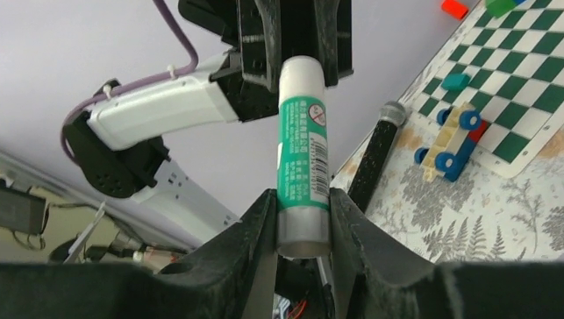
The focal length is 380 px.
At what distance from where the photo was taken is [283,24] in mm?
192

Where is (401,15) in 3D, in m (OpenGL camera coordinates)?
(0.256, 0.309, -0.786)

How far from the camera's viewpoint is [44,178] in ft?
2.862

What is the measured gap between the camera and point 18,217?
2.846 ft

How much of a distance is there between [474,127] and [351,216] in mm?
439

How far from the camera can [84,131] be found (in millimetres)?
428

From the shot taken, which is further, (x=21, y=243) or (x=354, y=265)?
(x=21, y=243)

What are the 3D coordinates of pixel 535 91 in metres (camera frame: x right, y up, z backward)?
(0.324, 0.087, -0.459)

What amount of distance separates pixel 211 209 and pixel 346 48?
0.381 metres

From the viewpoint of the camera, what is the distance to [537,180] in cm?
39.4

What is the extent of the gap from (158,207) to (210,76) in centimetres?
23.3

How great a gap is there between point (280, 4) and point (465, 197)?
38.6 centimetres

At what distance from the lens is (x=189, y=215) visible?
52.8cm

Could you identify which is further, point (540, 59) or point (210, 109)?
point (540, 59)

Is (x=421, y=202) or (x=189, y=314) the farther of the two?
(x=421, y=202)

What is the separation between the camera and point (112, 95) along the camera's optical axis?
0.447 m

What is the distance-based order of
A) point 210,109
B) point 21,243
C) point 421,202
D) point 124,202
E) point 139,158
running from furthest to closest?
point 21,243
point 124,202
point 421,202
point 139,158
point 210,109

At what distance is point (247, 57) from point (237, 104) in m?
0.141

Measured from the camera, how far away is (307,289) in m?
0.649

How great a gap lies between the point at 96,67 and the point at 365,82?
0.567 m

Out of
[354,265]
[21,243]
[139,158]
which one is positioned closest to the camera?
[354,265]

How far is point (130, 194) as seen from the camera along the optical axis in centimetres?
48.8

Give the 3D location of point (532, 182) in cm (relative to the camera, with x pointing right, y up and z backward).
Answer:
(27.5, -2.6, -39.7)
